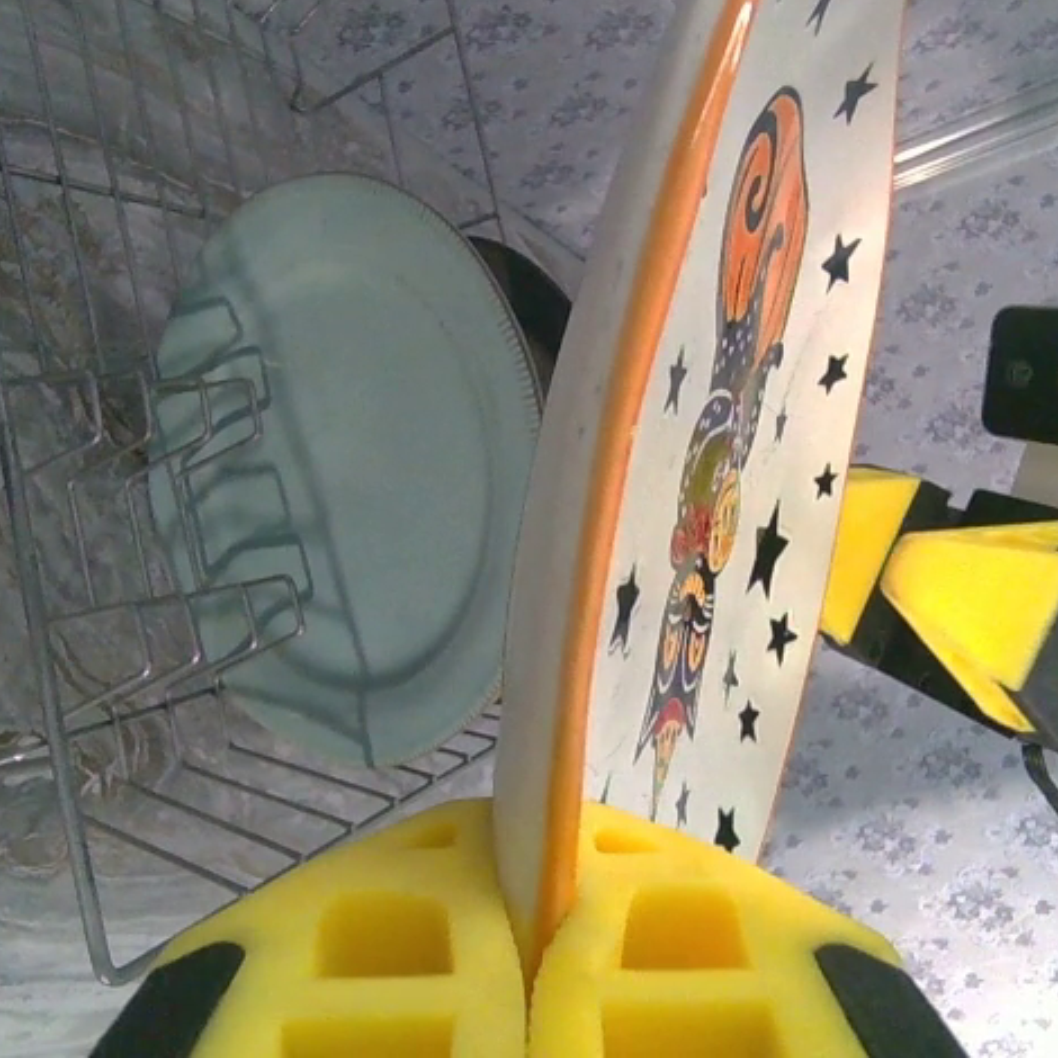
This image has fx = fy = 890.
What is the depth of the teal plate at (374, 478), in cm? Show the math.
Actual size: about 22.4 cm
Edge pixels: (295, 741), (379, 182)
Size in pixels = sqrt((379 - 295)^2 + (741 - 182)^2) = 565 px
Distance from the camera = focal length * actual size / size in pixels = 890 * 22.4 / 565 = 35.3 cm
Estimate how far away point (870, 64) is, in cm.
17.0
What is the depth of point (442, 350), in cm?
31.9
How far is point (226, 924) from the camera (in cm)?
6.5
